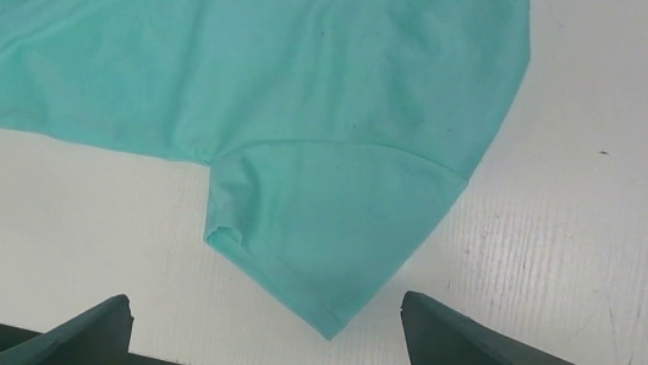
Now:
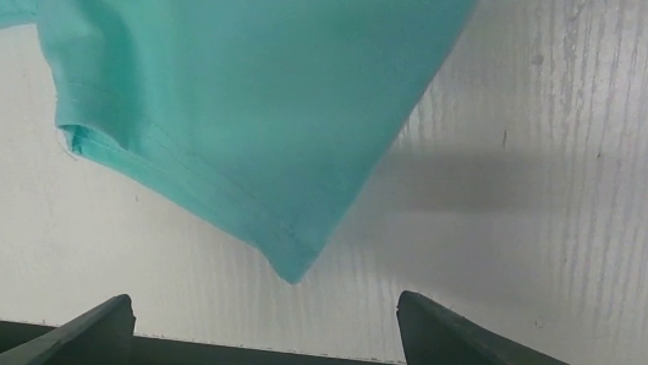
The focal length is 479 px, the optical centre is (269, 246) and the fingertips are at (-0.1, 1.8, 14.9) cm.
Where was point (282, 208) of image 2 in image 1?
[327, 298]
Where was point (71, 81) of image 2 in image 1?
[234, 205]
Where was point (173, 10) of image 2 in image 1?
[291, 182]
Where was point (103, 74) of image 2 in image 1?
[248, 205]
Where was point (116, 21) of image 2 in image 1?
[258, 180]
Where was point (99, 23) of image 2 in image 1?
[250, 179]
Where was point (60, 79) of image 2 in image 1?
[228, 202]
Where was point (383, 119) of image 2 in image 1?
[390, 262]
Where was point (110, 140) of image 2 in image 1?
[240, 239]
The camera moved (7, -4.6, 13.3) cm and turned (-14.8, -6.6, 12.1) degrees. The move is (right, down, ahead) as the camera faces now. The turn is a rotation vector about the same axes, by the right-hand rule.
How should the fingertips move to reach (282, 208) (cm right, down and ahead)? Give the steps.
In image 1: (327, 298)
Lens distortion: small
Corrected for the turn = (327, 298) rotated by (14.8, 6.6, -12.1) degrees = (381, 154)
Shift in x = 381 - 282 = 99 px
Pixels from centre = 381 - 269 = 112 px
Depth = (focal length * move right - pixels from centre * move ahead) / shift = (479 * 7 - 112 * 13.3) / 99 = (3353 - 1489.6) / 99 = 1863.4 / 99 = 18.8 cm
Right of the camera = (x - centre x) * depth / focal length = (282 - 269) * 18.8 / 479 = 0.5 cm
Down from the camera = (y - centre y) * depth / focal length = (208 - 246) * 18.8 / 479 = -1.5 cm
From the fingertips = (right, down, depth) - fingertips = (0.5, -1.5, 18.8) - (-0.1, 1.8, 14.9) = (0.6, -3.3, 3.9) cm
If I closed now, would that point be between the fingertips? no
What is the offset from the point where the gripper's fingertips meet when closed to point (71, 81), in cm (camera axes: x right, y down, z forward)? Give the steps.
In image 1: (234, 205)
Lens distortion: small
Corrected for the turn = (234, 205) rotated by (14.8, 6.6, -12.1) degrees = (267, 79)
Shift in x = 267 - 71 = 196 px
Pixels from centre = 267 - 269 = -2 px
Depth = (focal length * move right - pixels from centre * move ahead) / shift = (479 * 7 - (-2) * 13.3) / 196 = (3353 - (-26.6)) / 196 = 3379.6 / 196 = 17.2 cm
Right of the camera = (x - centre x) * depth / focal length = (71 - 269) * 17.2 / 479 = -7.1 cm
Down from the camera = (y - centre y) * depth / focal length = (81 - 246) * 17.2 / 479 = -5.9 cm
From the fingertips = (right, down, depth) - fingertips = (-7.1, -5.9, 17.2) - (-0.1, 1.8, 14.9) = (-7.0, -7.7, 2.3) cm
If I closed now, would that point be between the fingertips? no
